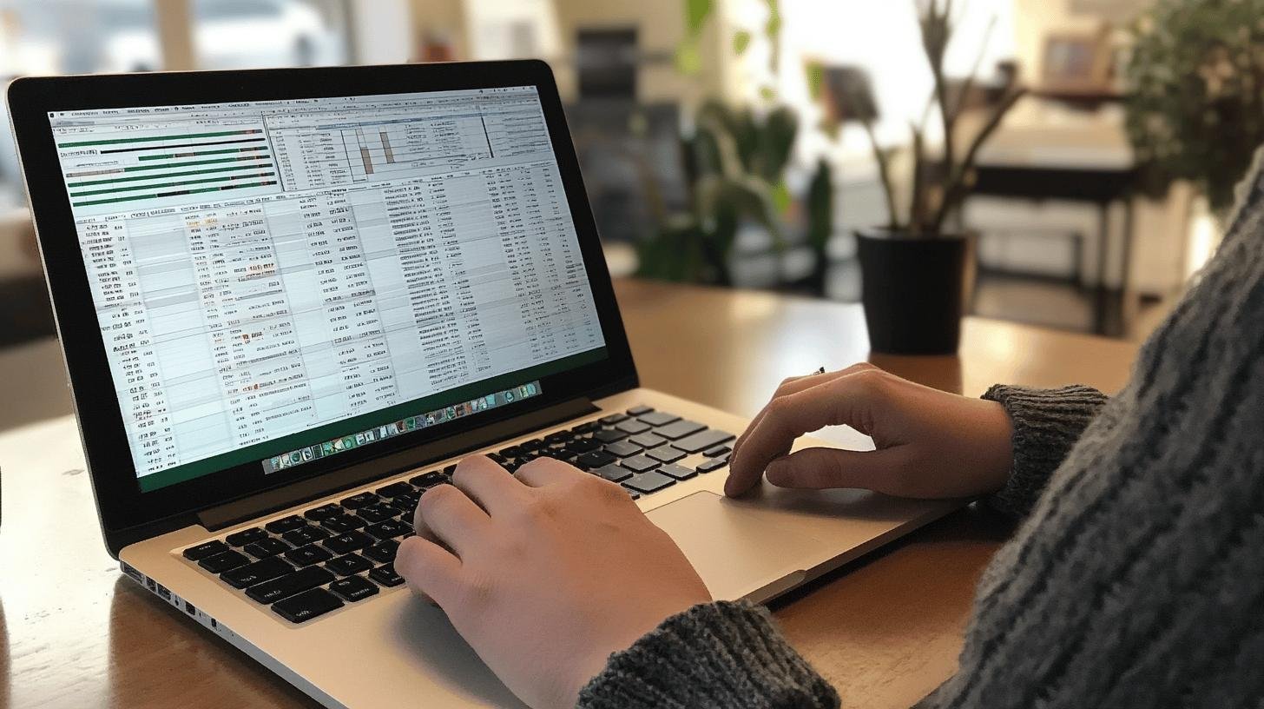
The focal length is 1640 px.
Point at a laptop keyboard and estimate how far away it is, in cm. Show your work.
Position in the image: (385, 513)
Edges: (221, 581), (729, 434)
Apparent size = √((729 - 221)² + (581 - 434)²) = 529 px
Physical size ≈ 26.3 cm
Depth = focal length × physical size / apparent size = 1640 × 26.3 / 529 = 81.5 cm
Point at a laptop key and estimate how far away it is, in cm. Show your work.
Position in the image: (290, 584)
Edges: (246, 594), (332, 573)
Apparent size = √((332 - 246)² + (594 - 573)²) = 89 px
Physical size ≈ 4.1 cm
Depth = focal length × physical size / apparent size = 1640 × 4.1 / 89 = 75.6 cm
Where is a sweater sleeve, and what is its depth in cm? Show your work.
Position in the image: (1041, 437)
Edges: (1005, 513), (1064, 387)
Apparent size = √((1064 - 1005)² + (513 - 387)²) = 139 px
Physical size ≈ 7.4 cm
Depth = focal length × physical size / apparent size = 1640 × 7.4 / 139 = 87.3 cm
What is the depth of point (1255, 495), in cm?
58.2
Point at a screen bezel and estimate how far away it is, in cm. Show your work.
Position in the image: (225, 90)
Edges: (49, 282), (595, 227)
Apparent size = √((595 - 49)² + (282 - 227)²) = 549 px
Physical size ≈ 27.6 cm
Depth = focal length × physical size / apparent size = 1640 × 27.6 / 549 = 82.4 cm
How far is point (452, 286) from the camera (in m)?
0.936
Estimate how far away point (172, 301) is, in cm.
82.7
